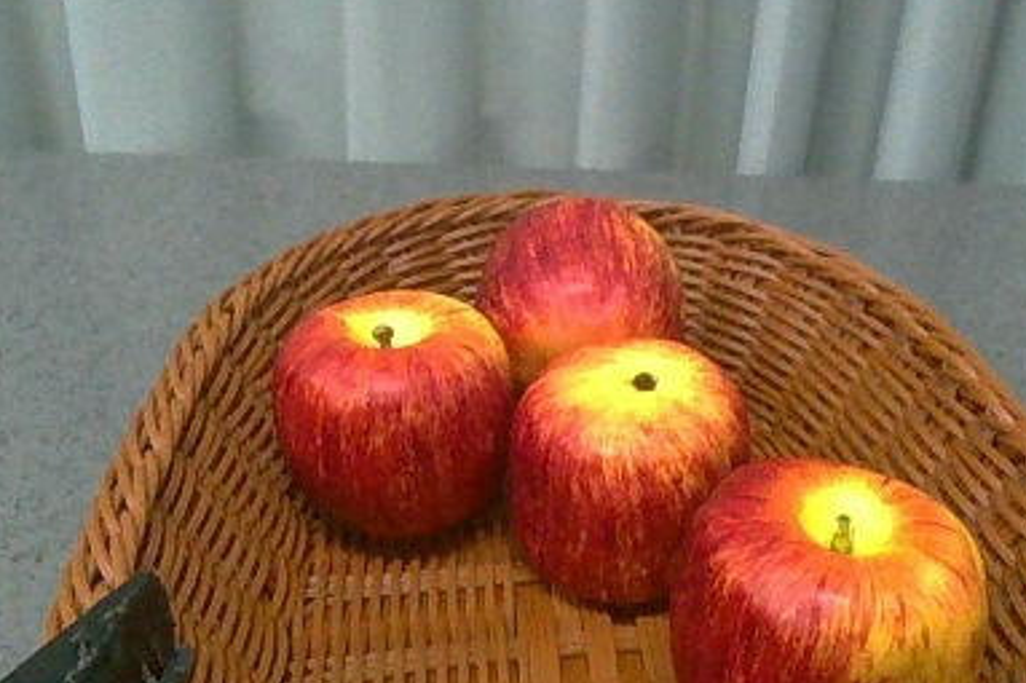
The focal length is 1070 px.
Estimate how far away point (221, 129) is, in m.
0.669
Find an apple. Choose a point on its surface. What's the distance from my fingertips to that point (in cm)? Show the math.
Where the fingertips would meet: at (599, 589), depth ≈ 10.2 cm
Apple: at (829, 625), depth ≈ 21.3 cm
Ahead = object depth − fingertip depth = 21.3 − 10.2 = 11.1 cm
Right of the fingertips ≈ 5.6 cm
Down from the fingertips ≈ 3.1 cm
Total distance = √(ahead² + right² + down²) = √(11.1² + 5.6² + 3.1²) = 12.8 cm
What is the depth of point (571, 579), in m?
0.289
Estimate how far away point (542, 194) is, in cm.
42.1
